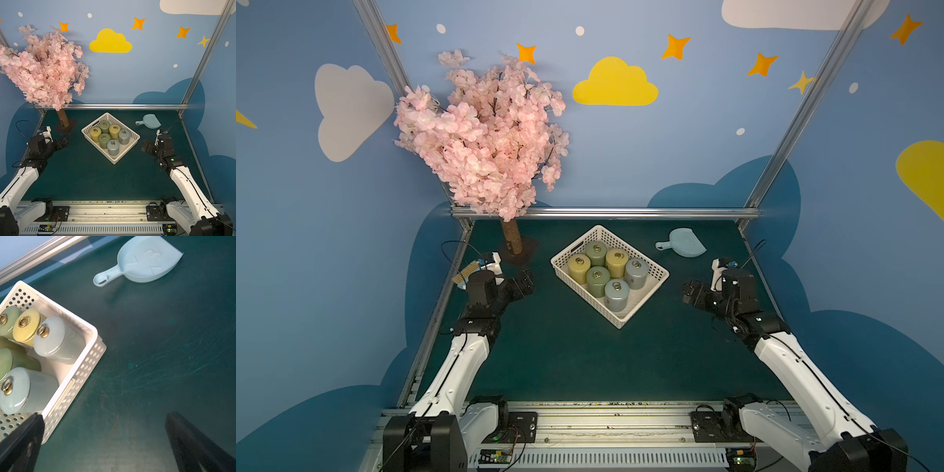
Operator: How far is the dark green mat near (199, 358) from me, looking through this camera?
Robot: Estimated at 259mm.
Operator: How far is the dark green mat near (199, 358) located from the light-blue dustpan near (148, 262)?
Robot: 243mm
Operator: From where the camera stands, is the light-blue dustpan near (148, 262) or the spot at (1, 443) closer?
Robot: I'd say the spot at (1, 443).
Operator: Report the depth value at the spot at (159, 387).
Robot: It's 260mm away.
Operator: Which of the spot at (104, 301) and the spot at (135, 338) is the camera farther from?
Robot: I think the spot at (104, 301).
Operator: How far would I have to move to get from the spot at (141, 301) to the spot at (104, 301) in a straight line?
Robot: It's about 96mm.
